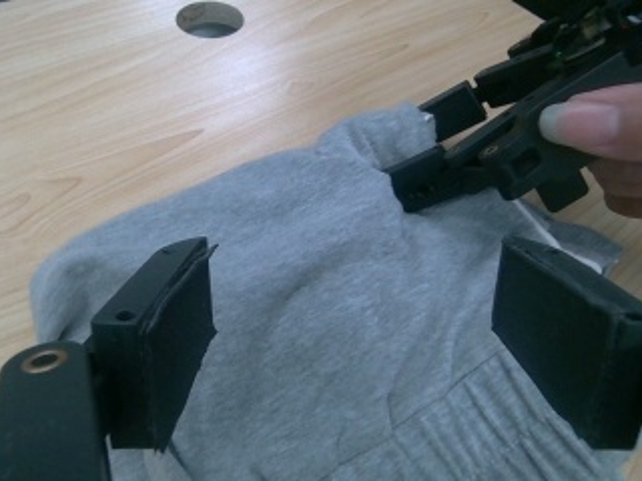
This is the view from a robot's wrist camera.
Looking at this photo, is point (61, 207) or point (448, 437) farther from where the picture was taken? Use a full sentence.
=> Of point (61, 207) and point (448, 437), the one sitting further away is point (61, 207).
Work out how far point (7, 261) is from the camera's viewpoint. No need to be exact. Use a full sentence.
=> The camera sees point (7, 261) at a depth of 194 mm.
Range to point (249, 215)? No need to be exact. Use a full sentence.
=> From the lens, point (249, 215) is about 175 mm away.
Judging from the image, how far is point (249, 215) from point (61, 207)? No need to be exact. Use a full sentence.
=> Measured point to point, point (249, 215) and point (61, 207) are 109 mm apart.
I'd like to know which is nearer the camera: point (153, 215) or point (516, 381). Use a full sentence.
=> Between point (153, 215) and point (516, 381), the one closer to the camera is point (516, 381).
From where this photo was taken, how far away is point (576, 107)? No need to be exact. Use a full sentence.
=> From where the picture was taken, point (576, 107) is about 150 mm away.
